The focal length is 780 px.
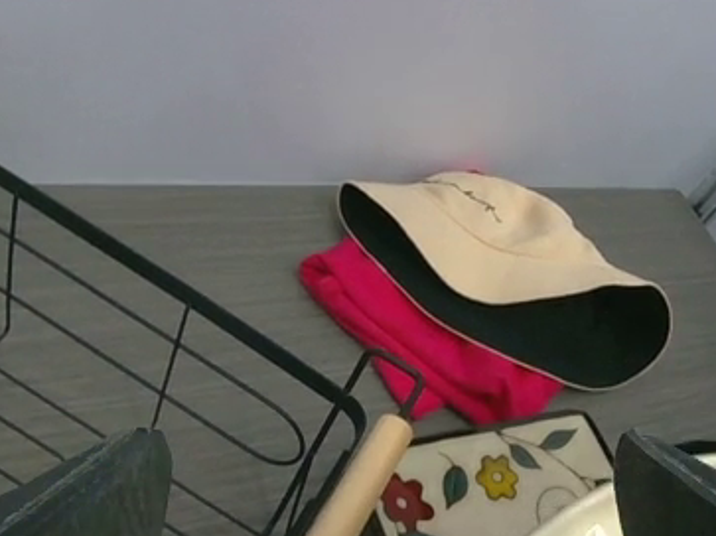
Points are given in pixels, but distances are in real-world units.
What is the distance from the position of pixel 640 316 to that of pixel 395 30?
32.8 centimetres

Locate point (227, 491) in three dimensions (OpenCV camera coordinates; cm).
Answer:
(-8.8, 15.1, 51.5)

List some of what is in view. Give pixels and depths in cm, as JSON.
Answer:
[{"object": "pink cloth", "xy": [407, 339], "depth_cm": 63.0}, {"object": "cream-and-black cap", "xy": [505, 261], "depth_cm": 69.3}]

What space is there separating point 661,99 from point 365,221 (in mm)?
364

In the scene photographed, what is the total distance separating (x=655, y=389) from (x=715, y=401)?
70 mm

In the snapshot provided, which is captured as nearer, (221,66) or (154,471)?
(154,471)

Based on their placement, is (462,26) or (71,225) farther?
(462,26)

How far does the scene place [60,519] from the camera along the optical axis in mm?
101

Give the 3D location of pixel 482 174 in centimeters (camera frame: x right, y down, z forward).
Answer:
(13.1, -9.6, 81.8)

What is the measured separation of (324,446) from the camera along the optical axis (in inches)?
22.16

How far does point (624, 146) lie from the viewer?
866mm

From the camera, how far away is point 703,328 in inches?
31.69

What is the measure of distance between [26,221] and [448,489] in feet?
1.240

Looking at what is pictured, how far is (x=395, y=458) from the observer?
34.1 cm

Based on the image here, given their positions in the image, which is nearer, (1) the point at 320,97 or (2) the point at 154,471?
(2) the point at 154,471

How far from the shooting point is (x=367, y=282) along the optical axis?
0.653 m

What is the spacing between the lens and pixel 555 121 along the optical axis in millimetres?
795

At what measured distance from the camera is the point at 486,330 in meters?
0.653
